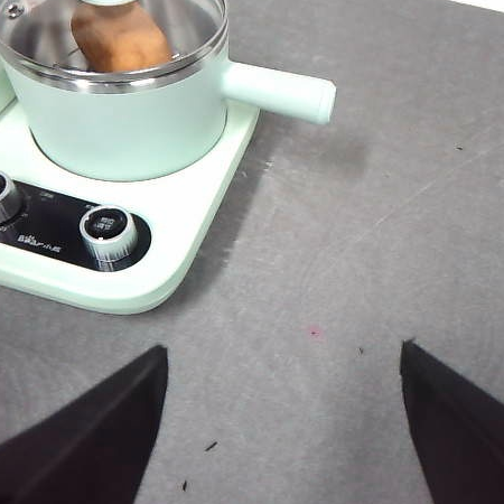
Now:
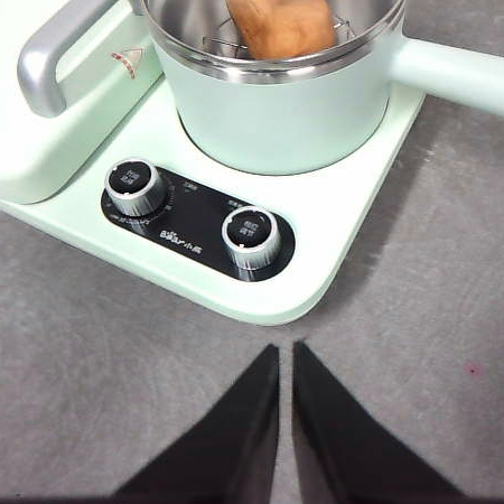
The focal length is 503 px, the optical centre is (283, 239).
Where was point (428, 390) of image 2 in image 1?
[278, 353]
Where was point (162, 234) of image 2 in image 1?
[20, 238]
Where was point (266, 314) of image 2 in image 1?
[127, 297]
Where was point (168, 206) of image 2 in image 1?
[25, 214]
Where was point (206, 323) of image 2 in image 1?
[71, 324]
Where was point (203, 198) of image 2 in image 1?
[60, 205]
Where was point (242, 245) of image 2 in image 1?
[101, 238]
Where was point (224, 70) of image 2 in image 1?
[74, 82]
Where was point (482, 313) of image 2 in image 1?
[318, 286]
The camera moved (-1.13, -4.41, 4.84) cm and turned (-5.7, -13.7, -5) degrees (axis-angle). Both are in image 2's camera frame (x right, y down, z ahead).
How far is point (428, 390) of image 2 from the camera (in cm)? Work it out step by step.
Match in image 1: (278, 353)
Lens distortion: small
Without the rotation = (278, 353) rotated by (5.7, 13.7, 5) degrees = (391, 308)
Disparity in y = 308 - 390 = -82 px
Pixels from centre = 308 - 239 = 69 px
Depth = (focal length · move down - pixels from centre · move ahead) / disparity = (503 · (-4.41) - 69 · 4.84) / (-82) = (-2218.23 - 333.96) / (-82) = -2552.19 / (-82) = 31.1 cm
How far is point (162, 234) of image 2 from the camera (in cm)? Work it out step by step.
Match in image 1: (20, 238)
Lens distortion: small
Without the rotation = (20, 238) rotated by (5.7, 13.7, 5) degrees = (160, 174)
Disparity in y = 174 - 234 = -60 px
Pixels from centre = 174 - 239 = -65 px
Depth = (focal length · move down - pixels from centre · move ahead) / disparity = (503 · (-4.41) - (-65) · 4.84) / (-60) = (-2218.23 - (-314.6)) / (-60) = -1903.63 / (-60) = 31.7 cm
